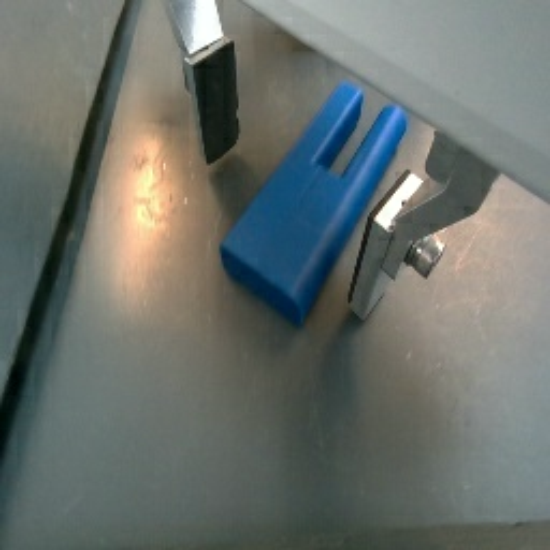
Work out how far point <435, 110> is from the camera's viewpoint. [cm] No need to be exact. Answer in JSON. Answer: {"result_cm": 6}
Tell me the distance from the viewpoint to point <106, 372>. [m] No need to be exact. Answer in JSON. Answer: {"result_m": 0.13}
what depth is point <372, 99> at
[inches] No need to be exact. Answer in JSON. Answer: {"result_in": 8}
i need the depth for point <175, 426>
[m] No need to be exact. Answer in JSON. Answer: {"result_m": 0.12}
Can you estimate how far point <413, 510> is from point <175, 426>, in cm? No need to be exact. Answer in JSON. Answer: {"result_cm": 8}
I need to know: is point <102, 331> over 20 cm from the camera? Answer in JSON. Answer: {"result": false}
